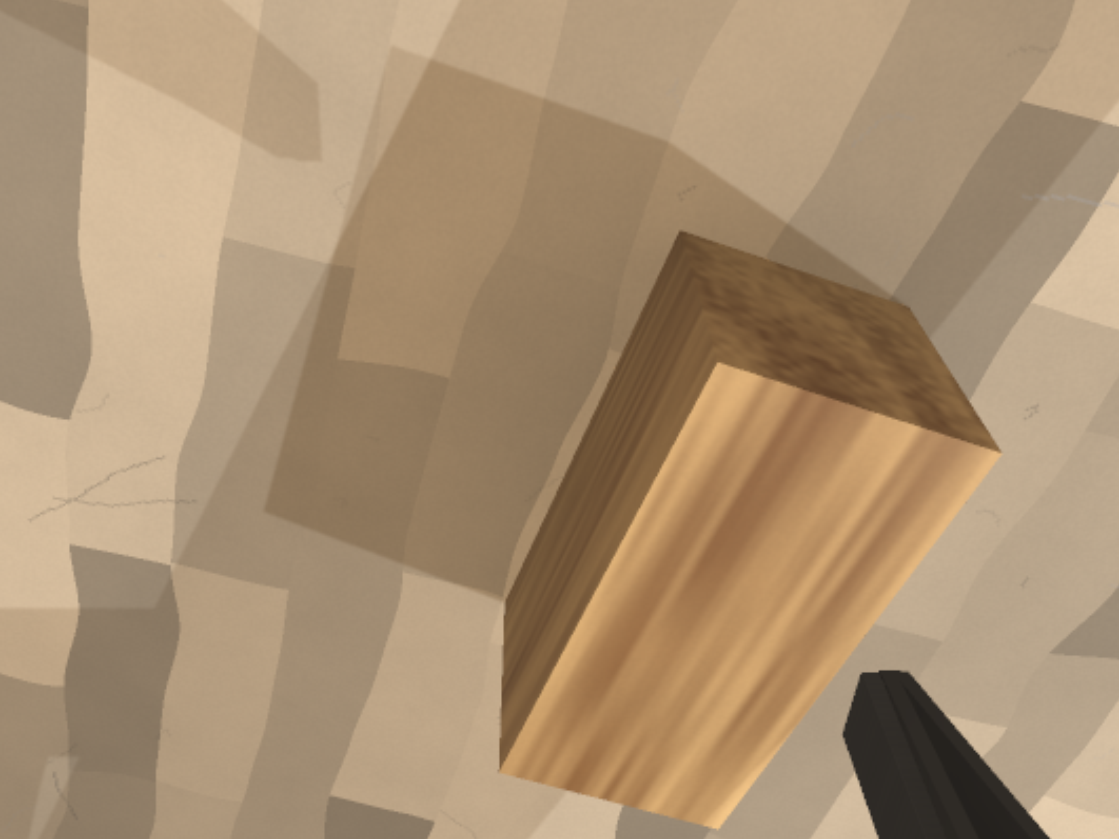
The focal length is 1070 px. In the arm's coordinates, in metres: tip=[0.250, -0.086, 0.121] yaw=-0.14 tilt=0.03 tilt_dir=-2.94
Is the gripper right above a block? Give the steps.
Block: at (728, 532)
Spot straight below the gripper: (437, 378)
Gap right in the picture ≈ 0.043 m
Gap up in the picture ≈ 0.002 m
Picture right, in the arm's axes = (cos(yaw), sin(yaw)) = (cos(-0.14), sin(-0.14)) = (0.990, -0.140)
Picture up, in the arm's axes = (-sin(yaw), cos(yaw)) = (0.140, 0.990)
Move = gap right * picture right + gap up * picture up = 0.043 * (0.990, -0.140) + 0.002 * (0.140, 0.990) = (0.043, -0.004) m
Target = tip + move = (0.250, -0.086) + (0.043, -0.004) = (0.293, -0.090) m
Distance to move = sqrt(0.043^2 + (-0.004)^2) = 0.043 m
Lined up (within 0.02 m)? 0.043 >= 0.02, so no
